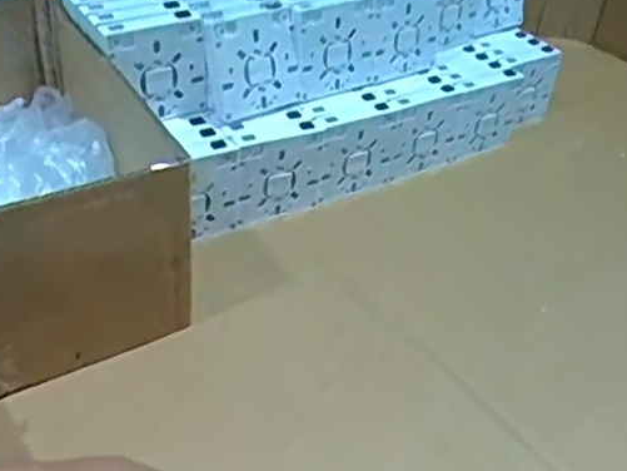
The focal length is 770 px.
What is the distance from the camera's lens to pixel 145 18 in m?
0.632

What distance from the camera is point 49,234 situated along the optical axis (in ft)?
1.568

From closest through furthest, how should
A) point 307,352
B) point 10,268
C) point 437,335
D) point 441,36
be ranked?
point 10,268 < point 307,352 < point 437,335 < point 441,36

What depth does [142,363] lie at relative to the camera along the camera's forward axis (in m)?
0.562

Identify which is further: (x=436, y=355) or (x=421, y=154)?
(x=421, y=154)

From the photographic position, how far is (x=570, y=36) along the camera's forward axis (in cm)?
113.7

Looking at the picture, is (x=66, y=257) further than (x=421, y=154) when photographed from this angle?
No

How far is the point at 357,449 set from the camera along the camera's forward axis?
1.749 feet

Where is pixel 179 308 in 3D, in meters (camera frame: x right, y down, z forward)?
(-0.099, 0.054, 0.570)

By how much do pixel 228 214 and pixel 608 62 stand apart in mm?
699

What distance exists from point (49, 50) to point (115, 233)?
11.86 inches

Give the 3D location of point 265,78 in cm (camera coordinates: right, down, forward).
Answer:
(-4.2, -14.0, 68.4)

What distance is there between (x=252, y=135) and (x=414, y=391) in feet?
0.873

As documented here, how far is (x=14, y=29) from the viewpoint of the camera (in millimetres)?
709

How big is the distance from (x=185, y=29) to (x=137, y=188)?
204 millimetres

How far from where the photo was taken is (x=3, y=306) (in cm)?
48.7

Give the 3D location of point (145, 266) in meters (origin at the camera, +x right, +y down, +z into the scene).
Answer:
(-0.116, 0.021, 0.530)

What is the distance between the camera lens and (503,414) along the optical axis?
1.809ft

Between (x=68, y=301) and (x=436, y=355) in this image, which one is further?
(x=436, y=355)

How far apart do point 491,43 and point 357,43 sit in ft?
0.674

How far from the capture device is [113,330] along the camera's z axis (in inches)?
21.64

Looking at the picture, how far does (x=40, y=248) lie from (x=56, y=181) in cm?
13.2

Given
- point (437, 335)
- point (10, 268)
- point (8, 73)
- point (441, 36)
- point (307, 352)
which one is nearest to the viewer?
point (10, 268)
